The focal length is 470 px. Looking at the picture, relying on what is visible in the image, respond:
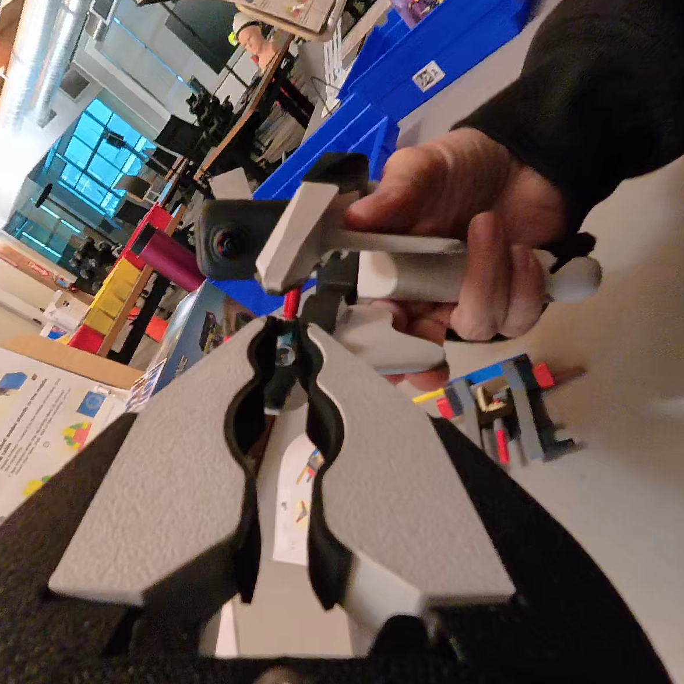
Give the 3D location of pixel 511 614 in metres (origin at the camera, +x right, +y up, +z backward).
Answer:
(0.022, -0.037, -0.063)

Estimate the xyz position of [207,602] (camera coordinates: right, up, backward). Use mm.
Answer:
(-20, -39, -65)

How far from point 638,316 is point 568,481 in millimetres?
106

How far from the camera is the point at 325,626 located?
31.8cm

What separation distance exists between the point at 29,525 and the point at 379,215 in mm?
151

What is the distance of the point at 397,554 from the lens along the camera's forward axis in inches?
2.69

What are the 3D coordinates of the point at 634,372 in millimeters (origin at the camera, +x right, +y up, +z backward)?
(155, -20, -278)

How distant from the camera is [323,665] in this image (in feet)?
0.164

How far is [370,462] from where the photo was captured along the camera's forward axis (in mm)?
85

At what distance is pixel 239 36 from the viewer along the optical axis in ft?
12.061

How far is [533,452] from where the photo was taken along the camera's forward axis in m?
0.281

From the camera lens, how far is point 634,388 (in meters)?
0.273

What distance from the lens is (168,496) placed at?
0.240 ft

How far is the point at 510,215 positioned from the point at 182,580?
0.225 meters

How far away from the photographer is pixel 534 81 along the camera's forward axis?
0.848 ft
